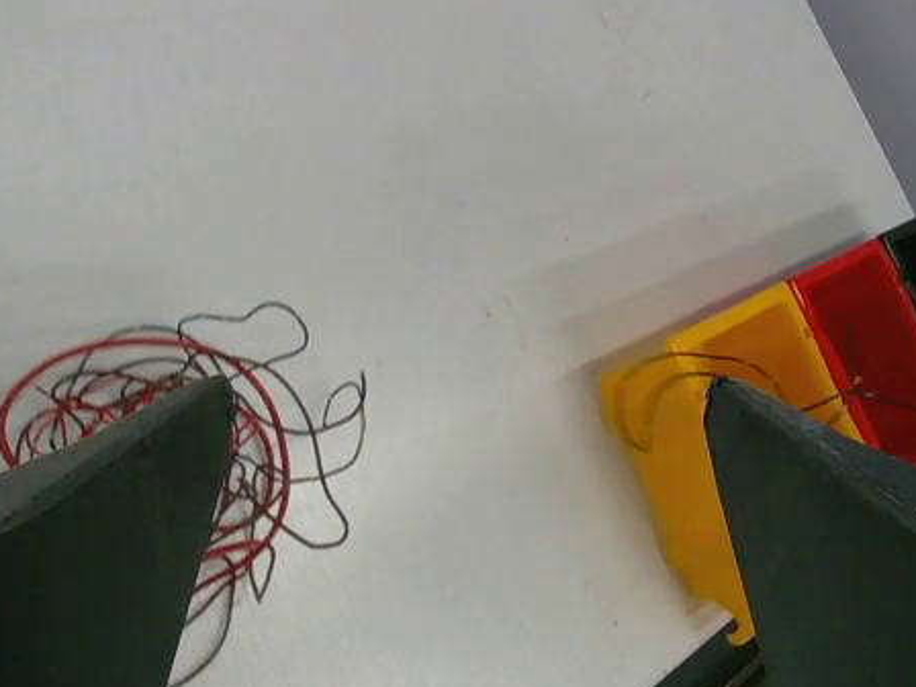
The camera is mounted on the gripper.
Looking at the image, does the yellow bin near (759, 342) sit to the right of the end effector?
(a) No
(b) Yes
b

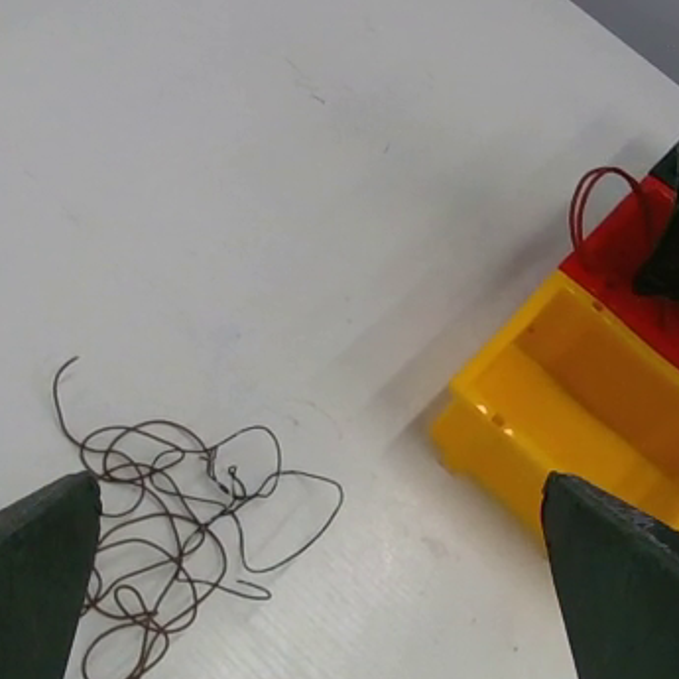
Looking at the image, does the yellow bin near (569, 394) sit to the right of the end effector?
(a) No
(b) Yes
b

